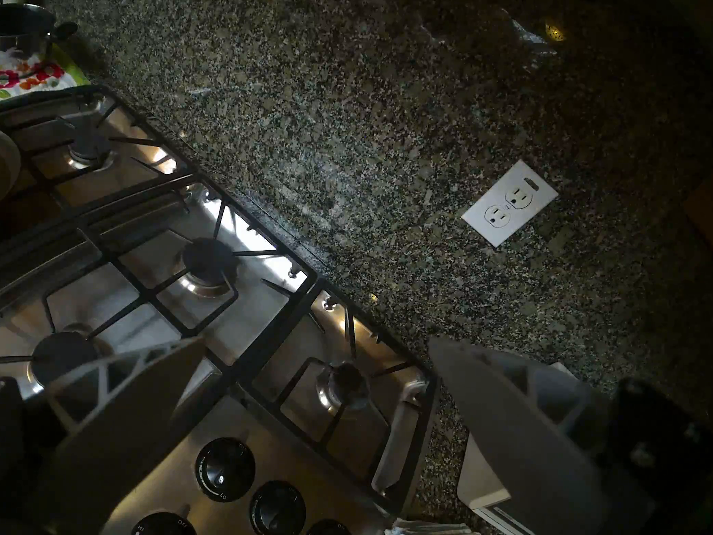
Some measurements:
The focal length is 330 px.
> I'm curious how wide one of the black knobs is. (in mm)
66 millimetres
